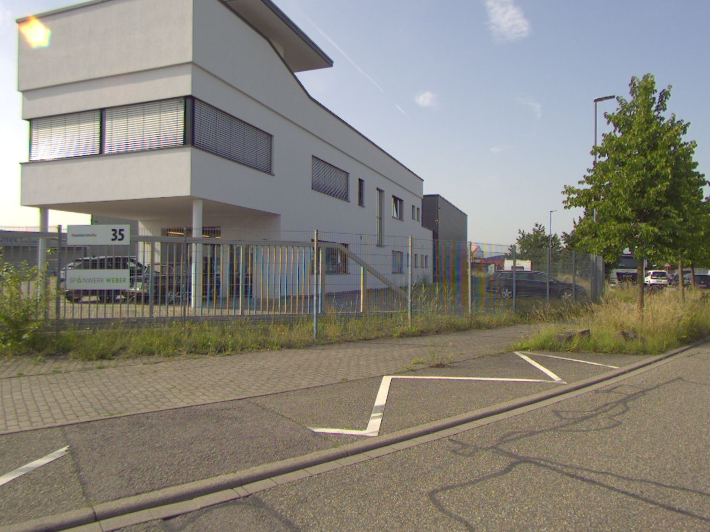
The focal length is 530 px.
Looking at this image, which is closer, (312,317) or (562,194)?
(312,317)

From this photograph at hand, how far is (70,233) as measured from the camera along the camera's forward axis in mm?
9566

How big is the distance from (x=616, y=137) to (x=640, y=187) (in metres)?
1.45

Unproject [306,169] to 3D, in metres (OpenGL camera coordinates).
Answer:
(-2.30, 4.34, -24.51)

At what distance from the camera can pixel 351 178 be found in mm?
30374

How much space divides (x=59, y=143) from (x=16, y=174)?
2091 mm

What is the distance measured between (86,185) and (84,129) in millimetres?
1904

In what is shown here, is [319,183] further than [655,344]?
Yes

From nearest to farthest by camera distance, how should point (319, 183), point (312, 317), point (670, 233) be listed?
1. point (312, 317)
2. point (670, 233)
3. point (319, 183)

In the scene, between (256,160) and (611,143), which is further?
(256,160)

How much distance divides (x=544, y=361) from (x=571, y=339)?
6.71 feet

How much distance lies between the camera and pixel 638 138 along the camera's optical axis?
461 inches

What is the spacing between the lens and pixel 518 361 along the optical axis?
328 inches

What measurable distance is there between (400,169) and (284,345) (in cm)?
3272

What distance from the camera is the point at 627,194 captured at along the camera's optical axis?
11.9 m

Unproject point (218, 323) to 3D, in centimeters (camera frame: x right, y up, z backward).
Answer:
(-288, -116, -1092)

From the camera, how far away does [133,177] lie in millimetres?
16799

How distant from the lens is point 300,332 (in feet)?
33.5

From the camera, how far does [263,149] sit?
2080 centimetres

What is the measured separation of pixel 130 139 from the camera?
17072 millimetres

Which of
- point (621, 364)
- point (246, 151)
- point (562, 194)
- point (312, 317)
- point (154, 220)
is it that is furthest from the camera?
point (154, 220)

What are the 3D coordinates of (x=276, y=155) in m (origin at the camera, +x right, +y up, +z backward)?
(-3.30, 4.42, -21.75)

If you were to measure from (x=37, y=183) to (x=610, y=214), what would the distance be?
1822cm
